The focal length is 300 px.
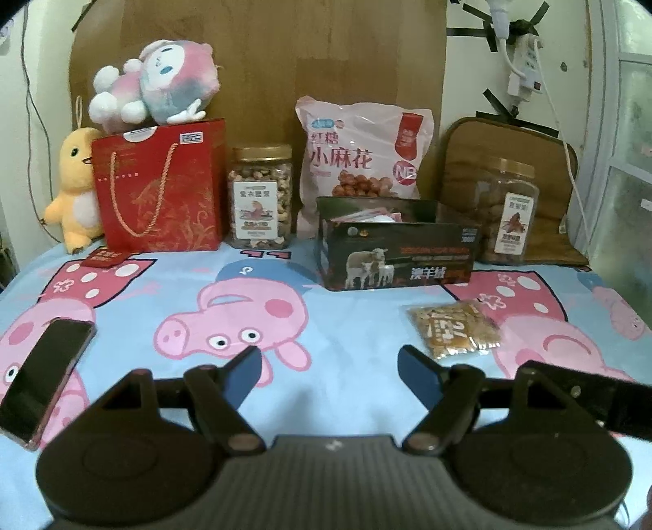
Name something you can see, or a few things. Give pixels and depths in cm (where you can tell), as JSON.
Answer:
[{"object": "black open box", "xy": [397, 255], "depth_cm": 34.2}, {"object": "phone", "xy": [45, 379]}, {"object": "pink snack bag", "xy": [361, 163], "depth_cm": 43.8}, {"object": "nut jar", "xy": [261, 198], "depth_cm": 40.3}, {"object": "brown cushion", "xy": [546, 155], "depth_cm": 48.5}, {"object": "red gift bag", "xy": [159, 188], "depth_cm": 36.5}]

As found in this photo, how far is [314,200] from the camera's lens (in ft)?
1.531

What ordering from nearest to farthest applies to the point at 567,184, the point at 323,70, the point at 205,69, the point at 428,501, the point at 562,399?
1. the point at 428,501
2. the point at 562,399
3. the point at 205,69
4. the point at 323,70
5. the point at 567,184

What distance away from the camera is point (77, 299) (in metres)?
0.286

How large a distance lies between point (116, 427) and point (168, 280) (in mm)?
330

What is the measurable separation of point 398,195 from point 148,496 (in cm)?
47.4

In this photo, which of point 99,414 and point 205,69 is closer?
point 99,414

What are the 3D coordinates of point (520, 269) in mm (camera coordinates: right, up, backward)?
(303, 17, -428)

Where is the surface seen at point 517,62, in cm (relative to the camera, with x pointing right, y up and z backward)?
(33.3, 39.5, -36.8)

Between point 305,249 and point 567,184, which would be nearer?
point 305,249

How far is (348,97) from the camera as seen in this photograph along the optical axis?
17.47 inches

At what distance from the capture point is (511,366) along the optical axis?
248mm

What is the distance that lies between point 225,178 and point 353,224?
254mm

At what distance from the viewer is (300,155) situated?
483 mm

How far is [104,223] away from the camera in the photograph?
376 millimetres

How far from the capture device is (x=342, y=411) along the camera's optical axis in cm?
21.0

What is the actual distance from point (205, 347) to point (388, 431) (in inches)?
6.79

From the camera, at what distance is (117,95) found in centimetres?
29.6
